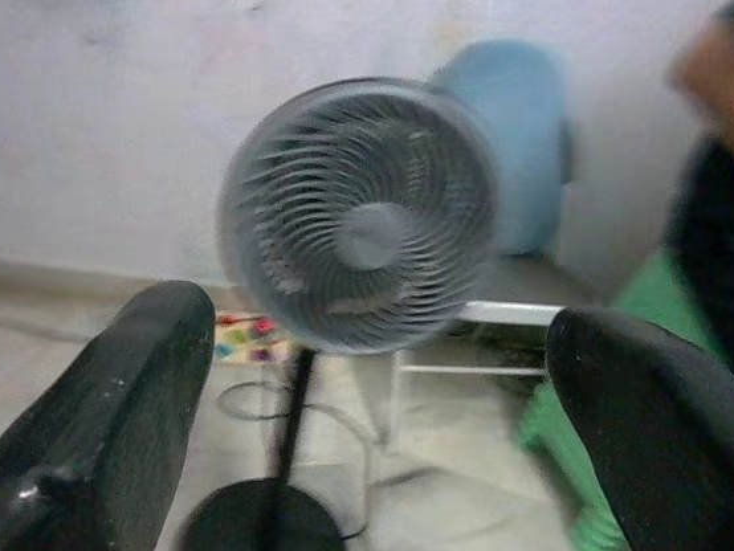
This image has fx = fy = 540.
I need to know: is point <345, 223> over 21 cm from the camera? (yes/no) yes
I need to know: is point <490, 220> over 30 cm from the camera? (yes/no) yes
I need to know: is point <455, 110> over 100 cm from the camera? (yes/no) no
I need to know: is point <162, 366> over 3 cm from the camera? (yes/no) yes
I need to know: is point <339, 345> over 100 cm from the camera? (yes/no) no
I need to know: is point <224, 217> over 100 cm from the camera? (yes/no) no
